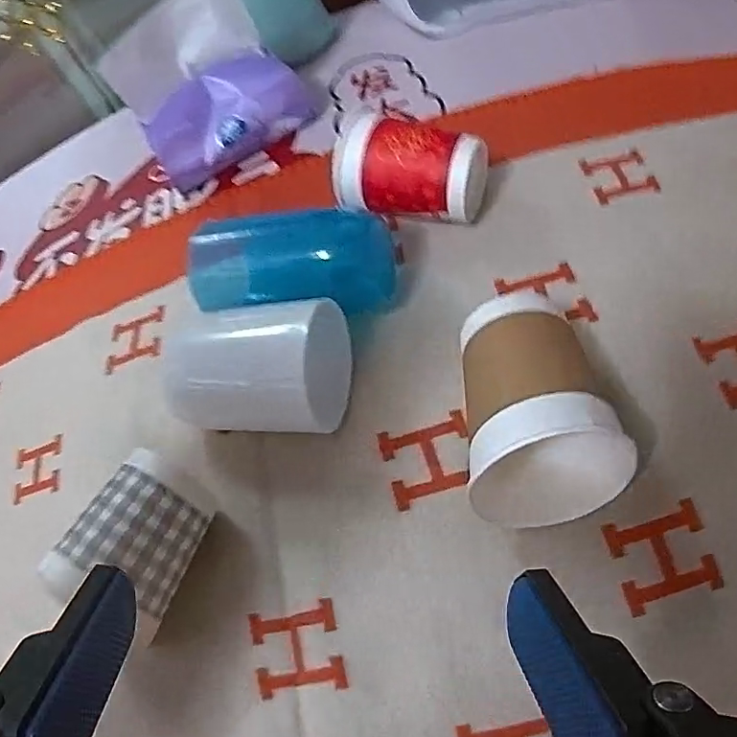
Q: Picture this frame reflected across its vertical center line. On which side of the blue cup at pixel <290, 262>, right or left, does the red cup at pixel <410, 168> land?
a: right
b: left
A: b: left
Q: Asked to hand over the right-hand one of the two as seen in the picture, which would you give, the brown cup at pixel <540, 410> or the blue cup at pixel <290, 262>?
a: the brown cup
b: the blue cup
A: a: the brown cup
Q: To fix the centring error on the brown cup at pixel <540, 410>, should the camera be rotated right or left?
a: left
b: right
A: b: right
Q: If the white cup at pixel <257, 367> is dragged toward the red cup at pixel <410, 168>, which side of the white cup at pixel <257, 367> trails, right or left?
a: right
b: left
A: b: left
